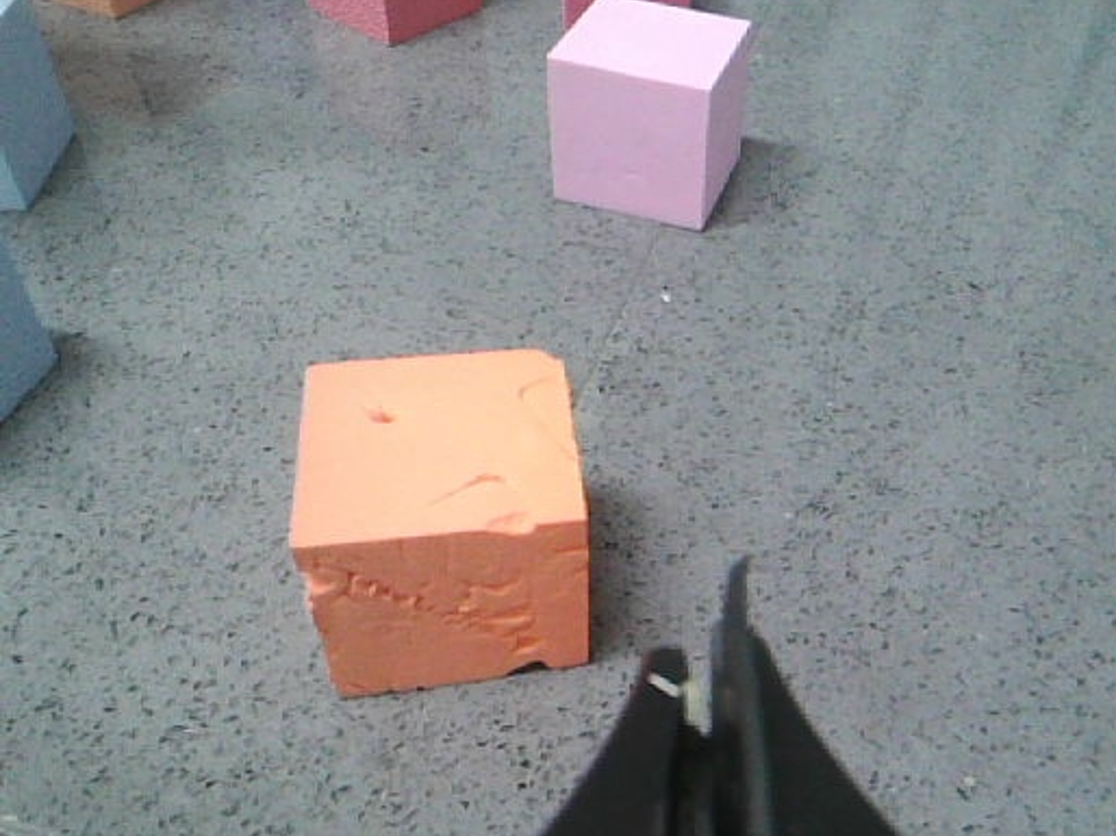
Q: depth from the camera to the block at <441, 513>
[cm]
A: 23.5 centimetres.
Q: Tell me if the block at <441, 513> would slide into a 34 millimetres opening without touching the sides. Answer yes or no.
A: No.
